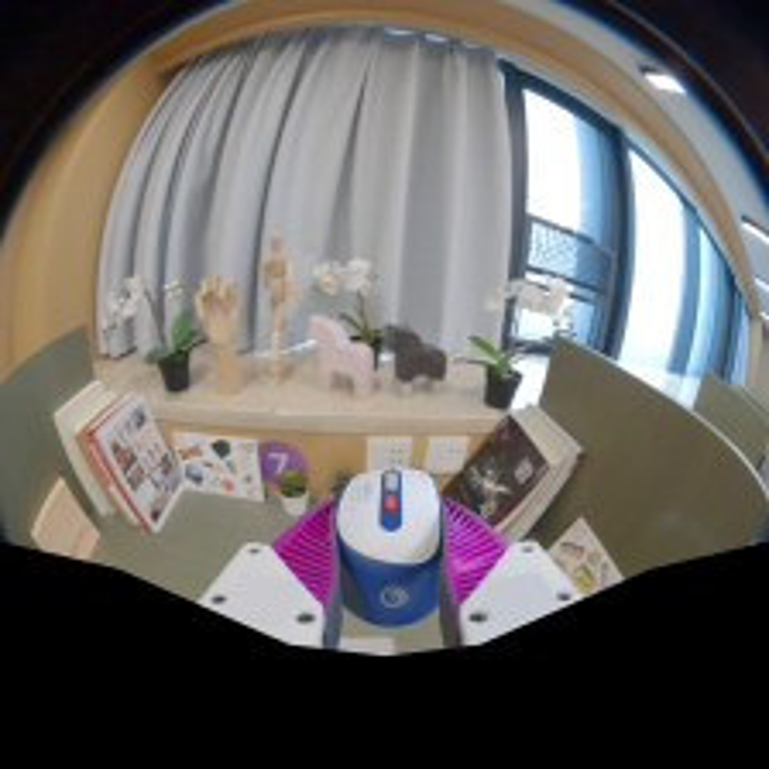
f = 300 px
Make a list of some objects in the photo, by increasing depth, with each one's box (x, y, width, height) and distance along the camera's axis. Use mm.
1. sticker sheet: [549, 518, 72, 76]; 369 mm
2. white book: [505, 405, 79, 137]; 446 mm
3. white orchid plant: [457, 278, 120, 100]; 456 mm
4. wooden mannequin figure: [196, 275, 48, 120]; 493 mm
5. black book: [443, 415, 106, 114]; 517 mm
6. small potted plant: [278, 470, 31, 45]; 545 mm
7. sticker sheet: [172, 433, 92, 68]; 550 mm
8. small potted plant: [330, 470, 24, 31]; 557 mm
9. purple round sign: [257, 443, 52, 41]; 567 mm
10. pink horse figurine: [309, 316, 65, 82]; 592 mm
11. black horse figurine: [384, 326, 62, 69]; 606 mm
12. wooden mannequin figure: [264, 233, 35, 145]; 606 mm
13. white orchid plant: [312, 257, 72, 86]; 621 mm

